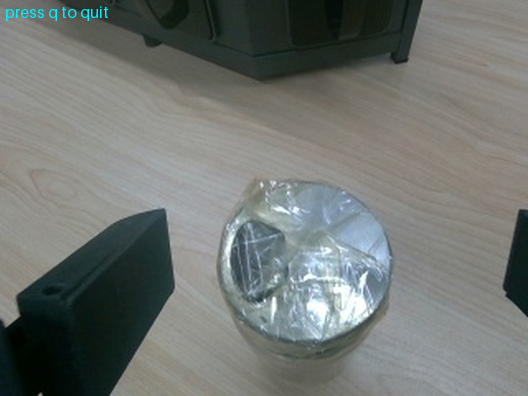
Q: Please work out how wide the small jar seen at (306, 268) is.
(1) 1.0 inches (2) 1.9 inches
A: 2
